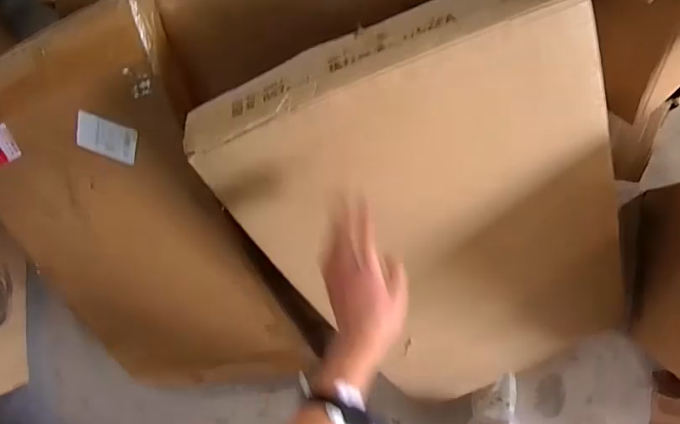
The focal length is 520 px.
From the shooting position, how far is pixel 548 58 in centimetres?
58.8

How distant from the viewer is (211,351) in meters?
1.205

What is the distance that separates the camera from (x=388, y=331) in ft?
1.891

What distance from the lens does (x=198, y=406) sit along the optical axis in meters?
1.276

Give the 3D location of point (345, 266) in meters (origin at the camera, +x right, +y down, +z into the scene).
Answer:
(0.006, 0.062, 0.603)

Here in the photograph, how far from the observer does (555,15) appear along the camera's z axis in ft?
1.815

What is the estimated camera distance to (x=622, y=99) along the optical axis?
673mm

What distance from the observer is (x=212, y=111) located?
0.673 meters

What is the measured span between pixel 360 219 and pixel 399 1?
0.299m

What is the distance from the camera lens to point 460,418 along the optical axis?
1.162 m

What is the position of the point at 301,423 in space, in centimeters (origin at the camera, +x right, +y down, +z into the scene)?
(-4.9, 20.6, 48.6)

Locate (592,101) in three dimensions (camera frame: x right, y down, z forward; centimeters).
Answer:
(34.3, -15.8, 64.5)

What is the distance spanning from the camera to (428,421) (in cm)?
120.3
